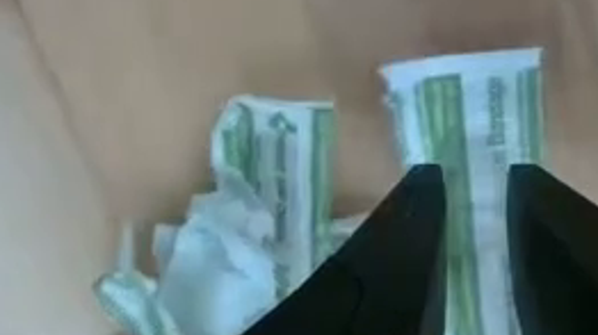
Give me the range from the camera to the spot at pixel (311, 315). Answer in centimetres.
The spot at pixel (311, 315) sits about 6.7 centimetres away.
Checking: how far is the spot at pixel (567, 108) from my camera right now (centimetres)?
11.3 centimetres from the camera.
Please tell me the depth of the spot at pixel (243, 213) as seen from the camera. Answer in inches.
Maybe 5.0 inches.
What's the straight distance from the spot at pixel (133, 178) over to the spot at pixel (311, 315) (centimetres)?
Estimated: 7.7 centimetres.
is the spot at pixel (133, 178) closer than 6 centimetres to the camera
no
